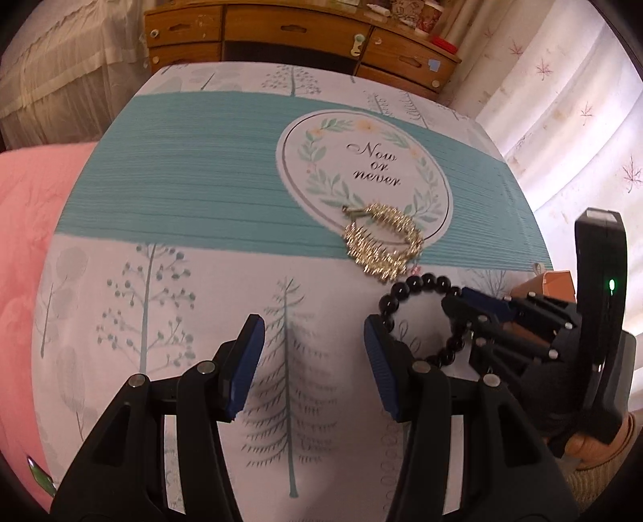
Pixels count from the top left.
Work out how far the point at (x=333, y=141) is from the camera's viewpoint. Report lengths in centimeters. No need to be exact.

25 centimeters

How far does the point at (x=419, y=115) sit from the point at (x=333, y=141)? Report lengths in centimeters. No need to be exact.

21 centimeters

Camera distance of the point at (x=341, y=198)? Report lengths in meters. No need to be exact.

0.22 meters

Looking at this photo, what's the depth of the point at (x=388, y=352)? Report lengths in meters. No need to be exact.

0.09 meters

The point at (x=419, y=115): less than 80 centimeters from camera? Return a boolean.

true

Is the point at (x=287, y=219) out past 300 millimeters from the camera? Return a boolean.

false

